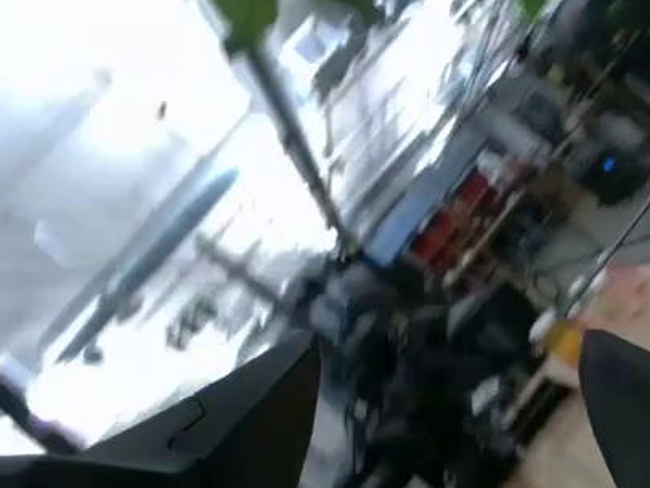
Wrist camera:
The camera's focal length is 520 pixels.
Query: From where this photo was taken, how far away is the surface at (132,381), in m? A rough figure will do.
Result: Approx. 3.6 m
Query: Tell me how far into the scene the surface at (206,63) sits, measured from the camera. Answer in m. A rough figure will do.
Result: Approx. 2.9 m
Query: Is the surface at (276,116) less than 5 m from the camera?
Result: Yes
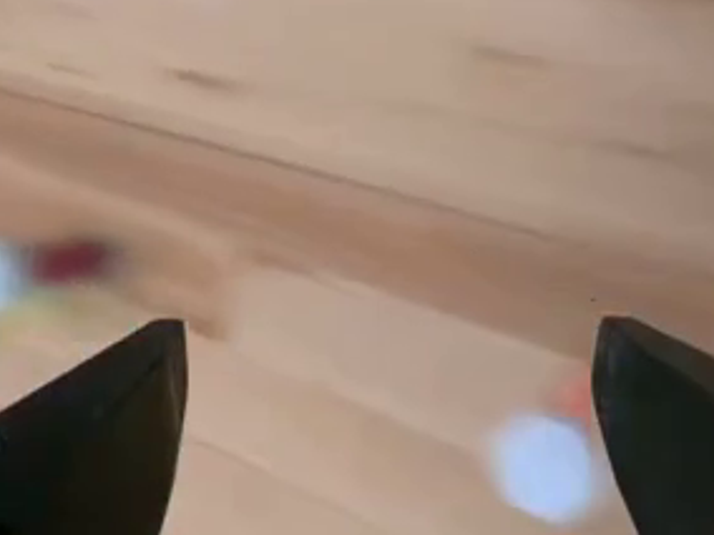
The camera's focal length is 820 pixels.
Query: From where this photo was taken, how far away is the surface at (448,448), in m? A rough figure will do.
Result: Approx. 0.3 m
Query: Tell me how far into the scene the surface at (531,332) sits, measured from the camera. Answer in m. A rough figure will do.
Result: Approx. 0.3 m
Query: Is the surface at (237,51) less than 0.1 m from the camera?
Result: No
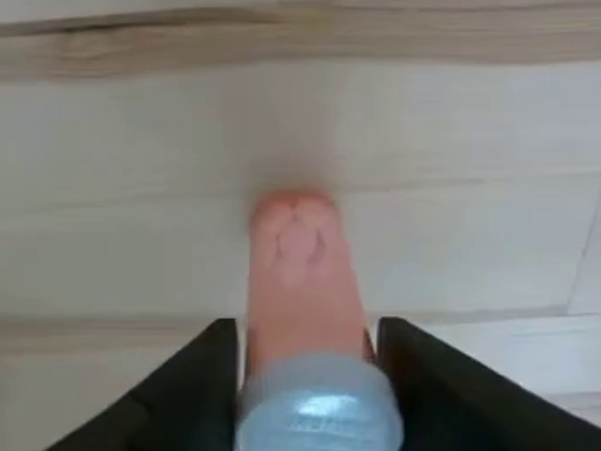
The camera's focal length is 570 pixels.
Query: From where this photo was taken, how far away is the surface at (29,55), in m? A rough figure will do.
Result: Approx. 0.1 m
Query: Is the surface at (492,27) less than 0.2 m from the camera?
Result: Yes
